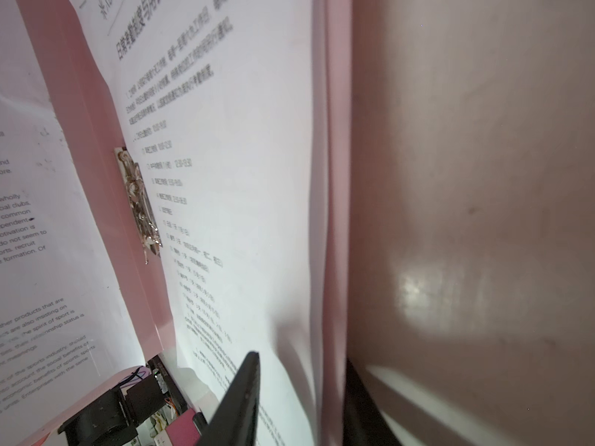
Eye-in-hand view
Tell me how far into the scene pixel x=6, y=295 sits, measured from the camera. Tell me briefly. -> Measured from the camera, pixel x=6, y=295 is 0.209 m away.
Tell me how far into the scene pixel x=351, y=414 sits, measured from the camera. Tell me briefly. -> Measured from the camera, pixel x=351, y=414 is 0.066 m away.
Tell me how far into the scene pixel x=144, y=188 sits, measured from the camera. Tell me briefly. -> Measured from the camera, pixel x=144, y=188 is 0.213 m away.
